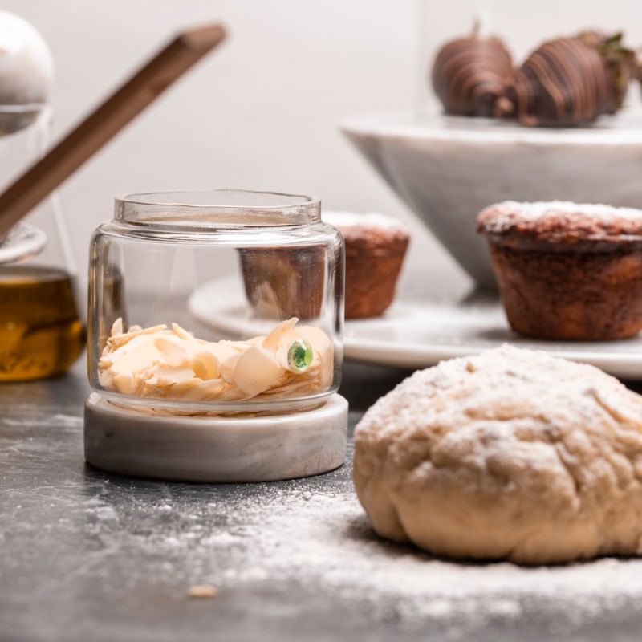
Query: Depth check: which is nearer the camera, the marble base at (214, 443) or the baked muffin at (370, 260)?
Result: the marble base
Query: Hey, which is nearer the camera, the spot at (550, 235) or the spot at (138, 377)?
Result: the spot at (138, 377)
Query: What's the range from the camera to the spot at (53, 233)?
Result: 0.918 m
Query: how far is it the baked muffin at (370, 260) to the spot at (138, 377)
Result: 0.239 m
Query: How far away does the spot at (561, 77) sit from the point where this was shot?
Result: 1.012 m
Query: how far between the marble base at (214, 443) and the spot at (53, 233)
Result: 0.228 m
